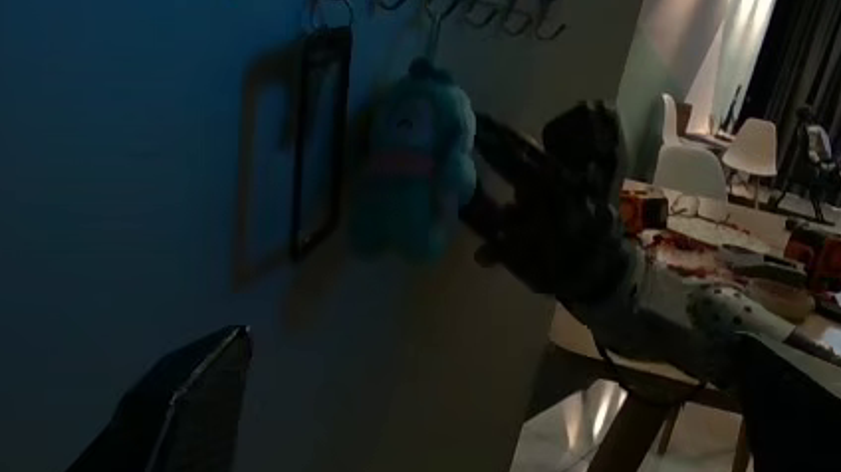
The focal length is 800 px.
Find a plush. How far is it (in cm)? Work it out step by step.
Position in the image: (417, 181)
Edges: (402, 254), (440, 70)
Size in pixels = √((440 − 402)² + (254 − 70)²) = 188 px
Actual size ≈ 10.2 cm
Distance from the camera = focal length × actual size ÷ size in pixels = 800 × 10.2 ÷ 188 = 43.4 cm
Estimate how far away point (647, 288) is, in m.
0.533
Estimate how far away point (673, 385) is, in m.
0.741
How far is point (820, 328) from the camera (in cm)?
107.4
